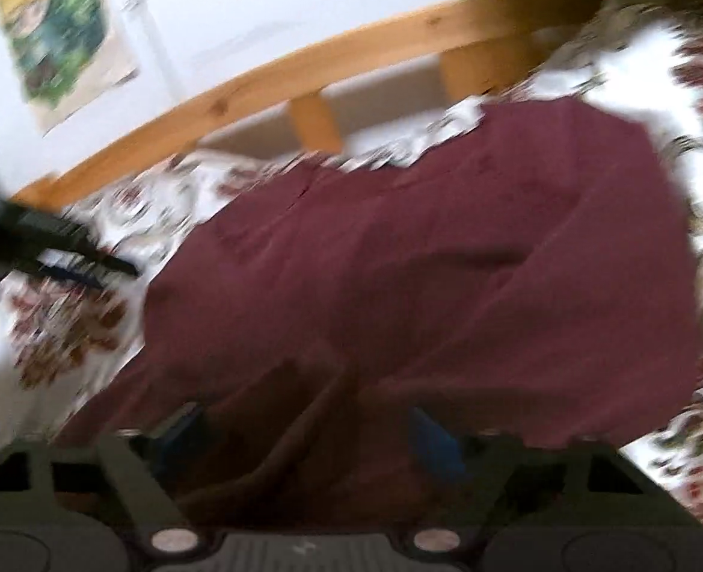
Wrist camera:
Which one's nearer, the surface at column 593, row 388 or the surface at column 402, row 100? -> The surface at column 593, row 388
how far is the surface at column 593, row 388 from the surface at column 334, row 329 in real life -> Approx. 0.160m
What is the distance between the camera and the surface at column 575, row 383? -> Approx. 0.183m
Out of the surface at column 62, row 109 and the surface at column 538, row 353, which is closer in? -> The surface at column 538, row 353
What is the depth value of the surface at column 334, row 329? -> Approx. 0.281m
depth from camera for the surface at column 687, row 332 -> Approx. 0.163m
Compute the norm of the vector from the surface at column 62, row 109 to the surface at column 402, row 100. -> Approx. 0.582m
